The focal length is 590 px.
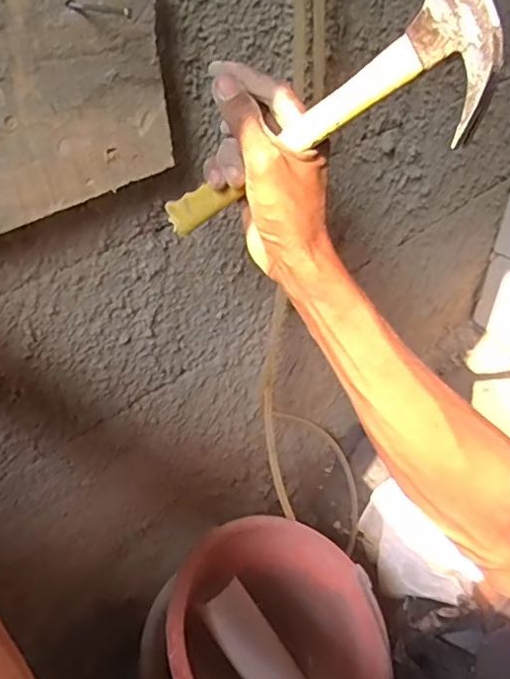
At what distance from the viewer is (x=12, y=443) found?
567 mm

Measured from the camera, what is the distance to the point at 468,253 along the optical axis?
1.115 metres

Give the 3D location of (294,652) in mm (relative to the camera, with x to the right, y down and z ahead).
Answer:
(47, 370, 719)

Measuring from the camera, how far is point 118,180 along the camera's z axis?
1.501 feet

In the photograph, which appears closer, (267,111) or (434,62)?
(434,62)

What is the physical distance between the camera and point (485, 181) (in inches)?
39.55

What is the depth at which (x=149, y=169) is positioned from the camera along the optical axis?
474 millimetres

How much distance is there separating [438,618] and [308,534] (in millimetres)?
208

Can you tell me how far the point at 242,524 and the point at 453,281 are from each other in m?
0.672

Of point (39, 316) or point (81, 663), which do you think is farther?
point (81, 663)

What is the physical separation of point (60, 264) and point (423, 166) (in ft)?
1.823

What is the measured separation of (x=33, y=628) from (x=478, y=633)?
1.798ft

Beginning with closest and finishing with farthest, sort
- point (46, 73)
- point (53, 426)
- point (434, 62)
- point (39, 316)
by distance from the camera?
point (434, 62)
point (46, 73)
point (39, 316)
point (53, 426)

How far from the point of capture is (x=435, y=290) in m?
1.083

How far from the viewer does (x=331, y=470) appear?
102.5 cm

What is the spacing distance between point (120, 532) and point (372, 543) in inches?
14.86

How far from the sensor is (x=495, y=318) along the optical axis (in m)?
1.235

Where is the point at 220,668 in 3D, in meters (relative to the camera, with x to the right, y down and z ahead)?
(-0.040, 0.381, 0.706)

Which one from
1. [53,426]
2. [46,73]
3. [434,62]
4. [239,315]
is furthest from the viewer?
[239,315]

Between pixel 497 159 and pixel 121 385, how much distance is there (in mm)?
757

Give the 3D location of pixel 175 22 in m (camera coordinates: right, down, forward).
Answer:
(-0.063, -0.248, 0.450)

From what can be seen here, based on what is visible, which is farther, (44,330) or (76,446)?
(76,446)

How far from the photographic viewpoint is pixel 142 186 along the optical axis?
20.06 inches
